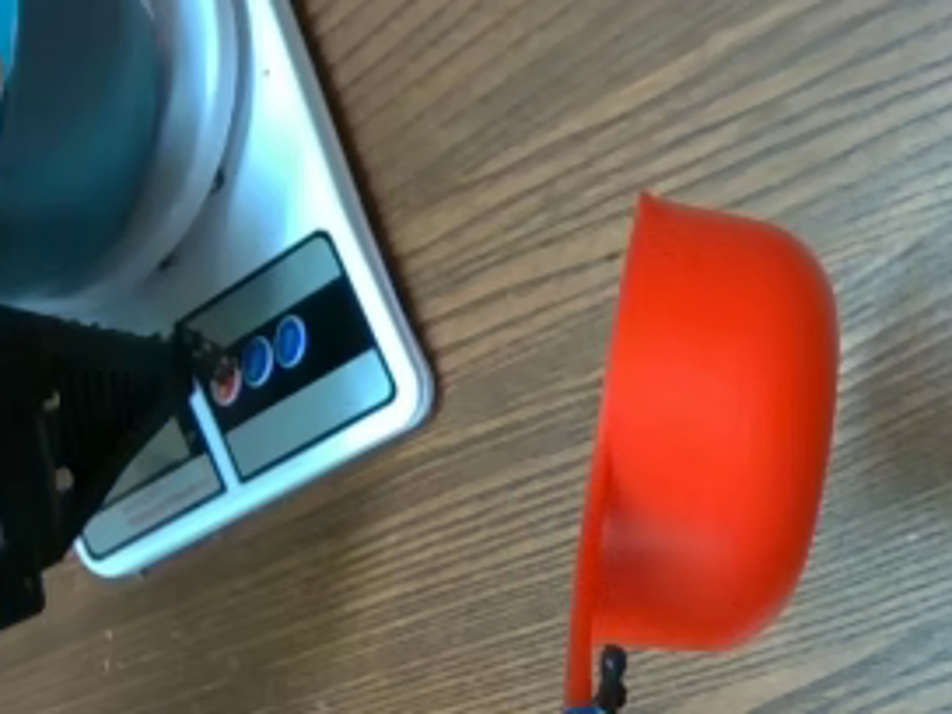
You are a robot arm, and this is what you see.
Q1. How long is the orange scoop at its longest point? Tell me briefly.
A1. Best guess, 0.056 metres.

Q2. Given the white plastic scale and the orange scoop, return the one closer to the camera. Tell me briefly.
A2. Closer: the orange scoop

